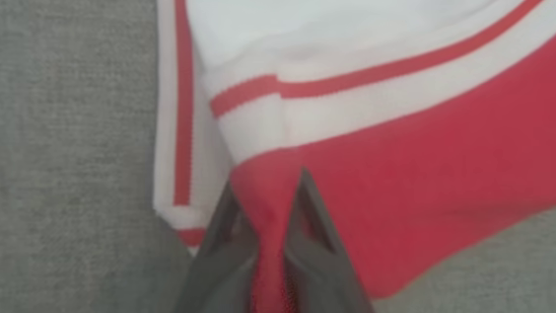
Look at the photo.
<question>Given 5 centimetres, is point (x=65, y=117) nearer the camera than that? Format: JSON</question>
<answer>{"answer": false}</answer>
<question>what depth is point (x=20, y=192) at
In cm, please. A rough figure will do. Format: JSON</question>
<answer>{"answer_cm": 11}</answer>
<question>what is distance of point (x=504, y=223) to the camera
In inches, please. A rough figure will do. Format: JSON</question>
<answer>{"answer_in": 6}</answer>
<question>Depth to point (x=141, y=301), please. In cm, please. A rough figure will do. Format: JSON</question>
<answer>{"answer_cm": 11}</answer>
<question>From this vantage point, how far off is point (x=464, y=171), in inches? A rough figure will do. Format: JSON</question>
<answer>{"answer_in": 5}</answer>
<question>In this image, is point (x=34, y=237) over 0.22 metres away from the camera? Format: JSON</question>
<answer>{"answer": false}</answer>
